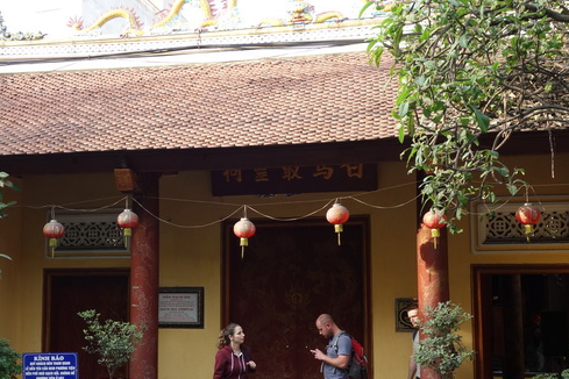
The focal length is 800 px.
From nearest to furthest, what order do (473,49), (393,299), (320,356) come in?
(473,49) → (320,356) → (393,299)

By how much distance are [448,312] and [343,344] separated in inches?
45.4

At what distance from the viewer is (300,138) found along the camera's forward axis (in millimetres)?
8711

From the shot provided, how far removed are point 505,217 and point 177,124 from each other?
4.40 metres

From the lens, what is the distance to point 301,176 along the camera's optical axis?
421 inches

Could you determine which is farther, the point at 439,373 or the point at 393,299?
the point at 393,299

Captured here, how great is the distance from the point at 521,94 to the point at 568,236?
3.95 m

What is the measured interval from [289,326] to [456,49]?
5693mm

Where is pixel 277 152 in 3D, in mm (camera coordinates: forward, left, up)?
(9040, 83, 412)

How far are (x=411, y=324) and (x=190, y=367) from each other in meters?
3.07

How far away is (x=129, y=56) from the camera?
11938 millimetres

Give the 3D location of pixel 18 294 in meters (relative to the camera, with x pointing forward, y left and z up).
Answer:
(11.44, 3.92, -1.55)

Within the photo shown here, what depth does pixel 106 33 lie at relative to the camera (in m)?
12.9

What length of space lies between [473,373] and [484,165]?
172 inches

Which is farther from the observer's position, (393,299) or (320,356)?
(393,299)

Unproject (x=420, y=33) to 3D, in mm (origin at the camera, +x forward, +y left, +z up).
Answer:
(6639, -1101, 1269)

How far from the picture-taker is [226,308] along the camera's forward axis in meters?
11.0

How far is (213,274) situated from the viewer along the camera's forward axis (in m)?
11.0

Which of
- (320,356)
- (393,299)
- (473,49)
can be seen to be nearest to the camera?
(473,49)

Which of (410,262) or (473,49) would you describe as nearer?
(473,49)

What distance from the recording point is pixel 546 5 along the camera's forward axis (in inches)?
271

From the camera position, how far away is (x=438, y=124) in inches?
267

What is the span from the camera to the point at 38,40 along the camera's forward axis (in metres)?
13.0
